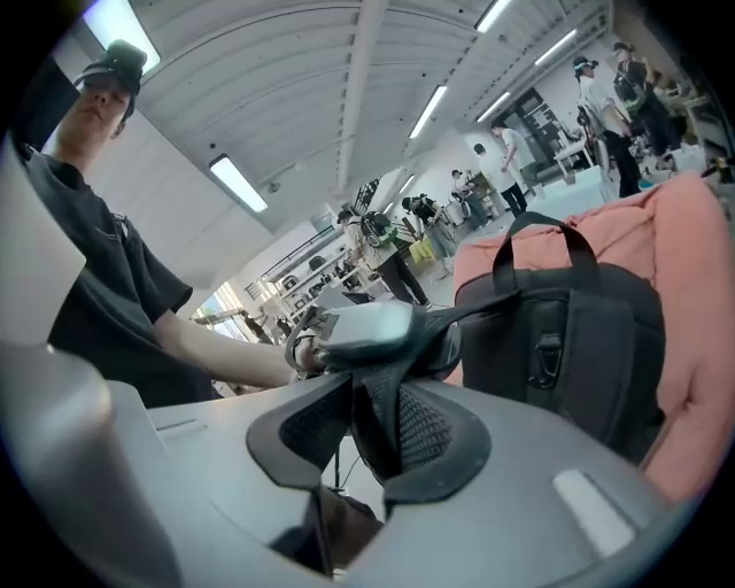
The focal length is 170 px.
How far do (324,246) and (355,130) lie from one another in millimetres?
2177

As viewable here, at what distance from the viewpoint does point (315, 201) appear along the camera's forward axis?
142.07 inches

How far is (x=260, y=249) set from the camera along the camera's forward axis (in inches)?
137.84

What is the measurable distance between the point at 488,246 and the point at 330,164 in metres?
3.387

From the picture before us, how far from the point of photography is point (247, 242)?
314.0 centimetres

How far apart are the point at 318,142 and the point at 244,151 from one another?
1.137 m

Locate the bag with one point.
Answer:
[574, 334]

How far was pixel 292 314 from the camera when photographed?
325.9 centimetres

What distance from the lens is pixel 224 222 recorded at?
2.144 m

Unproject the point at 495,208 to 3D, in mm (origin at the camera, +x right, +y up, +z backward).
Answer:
(3283, 2143, -3689)

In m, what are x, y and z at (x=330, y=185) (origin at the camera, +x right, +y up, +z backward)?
(-0.874, 2.344, -3.473)

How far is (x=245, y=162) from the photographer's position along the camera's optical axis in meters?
1.559

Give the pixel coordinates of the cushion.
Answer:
(689, 287)

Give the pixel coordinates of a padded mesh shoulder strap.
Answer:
[395, 408]

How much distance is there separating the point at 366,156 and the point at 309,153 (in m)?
1.516

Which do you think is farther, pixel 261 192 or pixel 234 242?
pixel 234 242

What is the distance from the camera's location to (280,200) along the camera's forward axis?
110.48 inches

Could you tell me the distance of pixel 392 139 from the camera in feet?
9.825

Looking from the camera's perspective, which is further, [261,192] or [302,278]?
[302,278]
